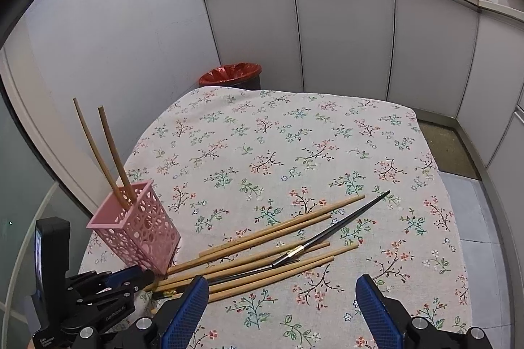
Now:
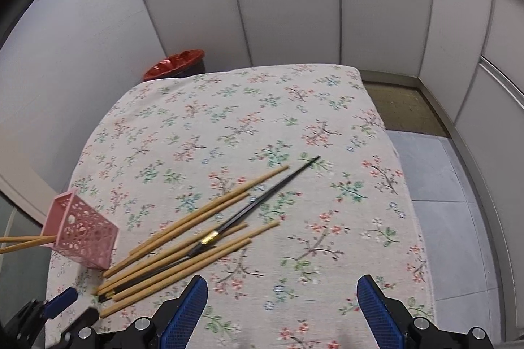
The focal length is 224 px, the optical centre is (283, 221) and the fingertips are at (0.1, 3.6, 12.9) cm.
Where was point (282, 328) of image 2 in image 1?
[358, 337]
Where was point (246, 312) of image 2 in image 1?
[326, 322]
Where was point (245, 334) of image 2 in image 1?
[324, 342]
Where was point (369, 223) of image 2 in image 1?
[429, 253]
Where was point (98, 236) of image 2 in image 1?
[161, 231]
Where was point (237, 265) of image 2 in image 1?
[320, 279]
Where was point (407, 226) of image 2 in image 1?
[456, 259]
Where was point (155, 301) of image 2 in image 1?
[227, 305]
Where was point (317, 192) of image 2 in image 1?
[389, 223]
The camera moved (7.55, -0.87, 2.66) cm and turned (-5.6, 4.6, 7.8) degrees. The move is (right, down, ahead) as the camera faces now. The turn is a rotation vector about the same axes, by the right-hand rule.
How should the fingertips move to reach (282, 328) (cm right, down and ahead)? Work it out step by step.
Match in image 1: (358, 337)
Lens distortion: too large to triangulate
Estimated depth: about 18.7 cm
Right of the camera: about -0.1 cm
Down from the camera: about 9.8 cm
From the fingertips = (right, down, depth) - fingertips = (-0.1, 9.8, 18.7) - (0.1, 3.6, 12.9) = (-0.2, 6.2, 5.8) cm
Between the fingers? no
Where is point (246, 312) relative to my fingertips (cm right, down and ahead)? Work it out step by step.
Match in image 1: (326, 322)
Lens distortion: too large to triangulate
Estimated depth: about 19.9 cm
Right of the camera: about -3.5 cm
Down from the camera: about 8.7 cm
From the fingertips = (right, down, depth) - fingertips = (-3.5, 8.7, 19.9) - (0.1, 3.6, 12.9) = (-3.6, 5.1, 7.0) cm
Between the fingers? no
